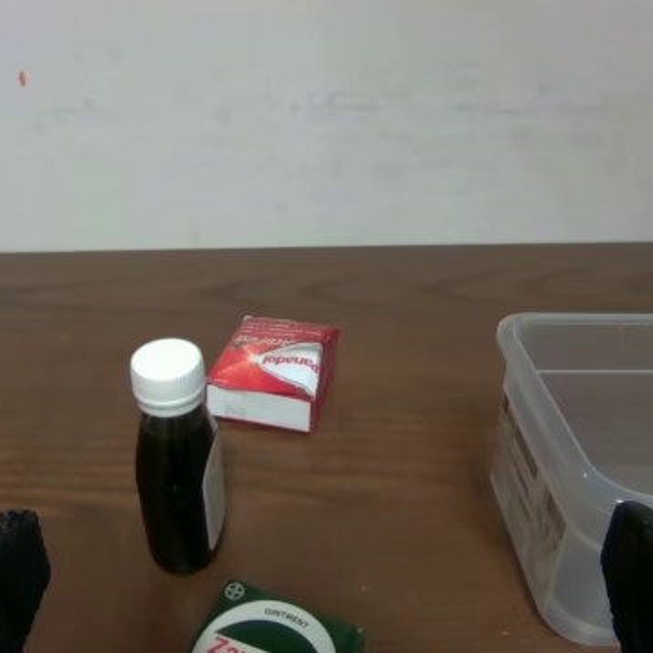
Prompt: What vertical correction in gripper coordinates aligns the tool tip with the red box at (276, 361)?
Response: It's 11.3 centimetres down in the gripper's frame.

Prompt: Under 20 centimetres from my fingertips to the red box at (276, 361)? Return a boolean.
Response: False

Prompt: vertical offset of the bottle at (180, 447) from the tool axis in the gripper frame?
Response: It's 8.3 centimetres down.

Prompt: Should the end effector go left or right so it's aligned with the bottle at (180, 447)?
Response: Left, no doubt.

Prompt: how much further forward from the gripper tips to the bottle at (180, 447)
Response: That'd be 13.1 centimetres.

